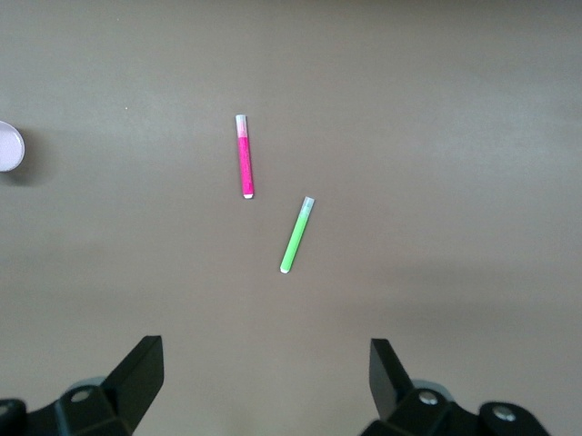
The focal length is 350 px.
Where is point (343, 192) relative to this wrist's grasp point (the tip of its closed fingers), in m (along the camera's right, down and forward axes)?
(0.093, -0.105, 0.415)

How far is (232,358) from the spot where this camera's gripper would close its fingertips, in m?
0.499

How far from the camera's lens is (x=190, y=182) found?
579mm

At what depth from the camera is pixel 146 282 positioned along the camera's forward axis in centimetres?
60.0

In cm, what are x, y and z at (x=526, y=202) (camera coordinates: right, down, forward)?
(38.8, -2.9, 57.9)

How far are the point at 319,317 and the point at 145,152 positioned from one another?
0.402 m

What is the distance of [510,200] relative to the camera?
57.9cm

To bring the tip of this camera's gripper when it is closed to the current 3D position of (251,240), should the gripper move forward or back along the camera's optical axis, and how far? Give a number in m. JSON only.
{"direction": "forward", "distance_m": 0.427}

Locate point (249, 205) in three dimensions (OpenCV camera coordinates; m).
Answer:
(-0.072, -0.023, 0.583)

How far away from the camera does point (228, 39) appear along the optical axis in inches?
21.65

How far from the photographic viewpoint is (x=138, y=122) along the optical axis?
1.860ft

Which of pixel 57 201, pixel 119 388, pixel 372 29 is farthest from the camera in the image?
pixel 57 201

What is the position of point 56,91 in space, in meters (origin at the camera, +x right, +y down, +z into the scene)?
(-0.381, -0.207, 0.562)

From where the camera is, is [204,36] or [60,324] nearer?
[204,36]

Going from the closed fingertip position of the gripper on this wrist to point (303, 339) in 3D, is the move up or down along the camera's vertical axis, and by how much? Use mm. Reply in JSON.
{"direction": "down", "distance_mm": 149}

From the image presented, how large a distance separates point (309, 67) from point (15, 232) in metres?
0.563

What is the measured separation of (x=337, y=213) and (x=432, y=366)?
1.054 ft

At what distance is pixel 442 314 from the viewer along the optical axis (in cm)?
60.5

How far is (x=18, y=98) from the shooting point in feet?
1.848

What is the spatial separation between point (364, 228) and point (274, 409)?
1.193 ft

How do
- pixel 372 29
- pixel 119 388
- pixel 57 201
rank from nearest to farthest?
pixel 119 388
pixel 372 29
pixel 57 201

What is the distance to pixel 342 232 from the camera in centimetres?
58.7

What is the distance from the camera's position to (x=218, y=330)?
0.611m

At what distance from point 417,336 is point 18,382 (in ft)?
2.344

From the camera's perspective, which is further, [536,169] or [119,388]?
[536,169]

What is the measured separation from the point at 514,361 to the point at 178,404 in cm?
60.2

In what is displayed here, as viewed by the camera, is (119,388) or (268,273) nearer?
(119,388)
